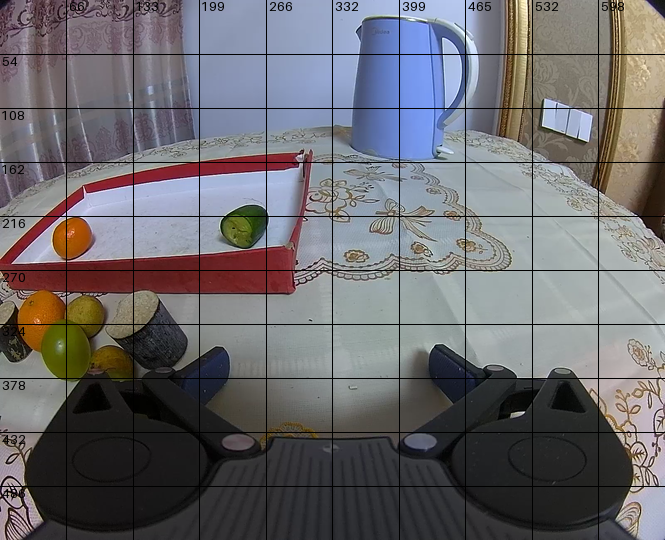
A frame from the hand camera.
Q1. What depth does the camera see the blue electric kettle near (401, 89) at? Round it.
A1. Around 39 centimeters

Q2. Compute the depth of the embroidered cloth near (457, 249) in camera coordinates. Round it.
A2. Around 24 centimeters

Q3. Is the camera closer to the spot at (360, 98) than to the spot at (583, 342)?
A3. No

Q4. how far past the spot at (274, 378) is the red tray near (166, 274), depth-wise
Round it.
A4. Around 3 centimeters

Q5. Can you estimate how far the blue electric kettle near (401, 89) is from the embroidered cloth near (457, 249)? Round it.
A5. Around 29 centimeters

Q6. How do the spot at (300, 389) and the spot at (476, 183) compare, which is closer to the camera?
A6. The spot at (300, 389)

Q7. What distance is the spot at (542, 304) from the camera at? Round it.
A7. Around 19 centimeters

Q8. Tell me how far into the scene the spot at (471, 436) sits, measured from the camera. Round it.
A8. Around 5 centimeters

